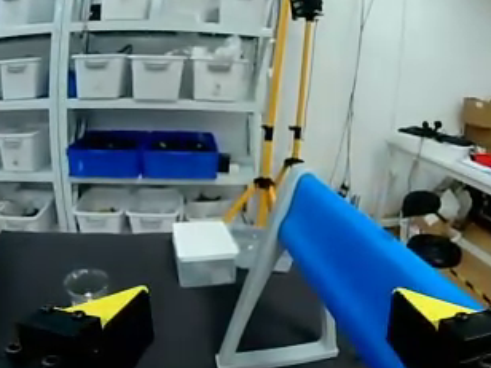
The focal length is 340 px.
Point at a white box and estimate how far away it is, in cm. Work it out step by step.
Pixel: (206, 254)
Edges: (175, 256), (240, 250)
Span in the image = √((240 - 175)² + (256 - 250)²) = 65 px
True span ≈ 11.1 cm
Depth = focal length × true span / span in the image = 340 × 11.1 / 65 = 58.1 cm
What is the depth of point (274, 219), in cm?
32.7
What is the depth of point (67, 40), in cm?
143.3
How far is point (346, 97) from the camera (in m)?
2.533
